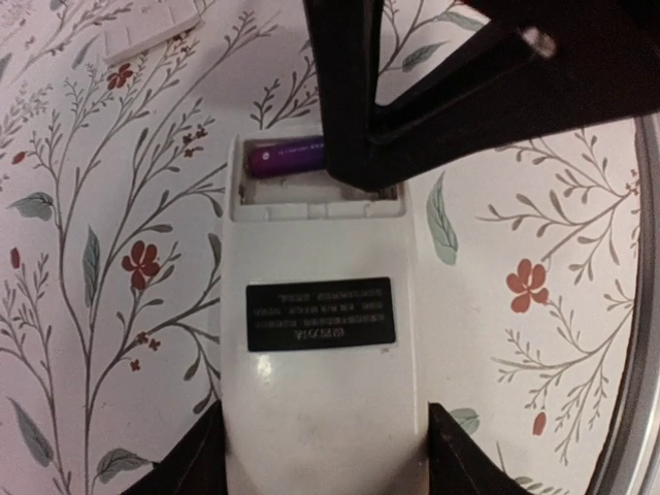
What distance is there between pixel [317, 359] and pixel [233, 458] (mm)? A rough figure will do. Digits only.
Answer: 34
Along the viewing direction, how far away is pixel [225, 142] (mm)? A rough figure will do. Digits only.
Answer: 117
Pixel [39, 337] or pixel [233, 458], farther from camera?
Answer: pixel [39, 337]
